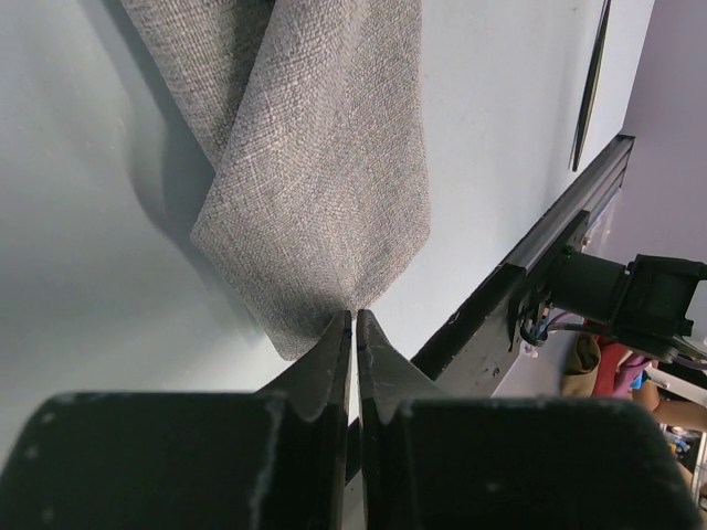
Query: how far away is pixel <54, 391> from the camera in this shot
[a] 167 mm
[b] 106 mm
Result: [b]
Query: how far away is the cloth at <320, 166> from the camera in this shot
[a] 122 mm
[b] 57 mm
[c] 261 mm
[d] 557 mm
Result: [a]
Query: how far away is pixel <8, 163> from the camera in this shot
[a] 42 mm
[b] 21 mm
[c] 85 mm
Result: [c]
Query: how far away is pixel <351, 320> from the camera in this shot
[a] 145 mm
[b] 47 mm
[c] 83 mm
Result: [a]
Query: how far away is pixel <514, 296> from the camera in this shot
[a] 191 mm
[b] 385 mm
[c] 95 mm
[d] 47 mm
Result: [b]
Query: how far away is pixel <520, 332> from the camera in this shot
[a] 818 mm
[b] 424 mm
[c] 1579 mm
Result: [b]
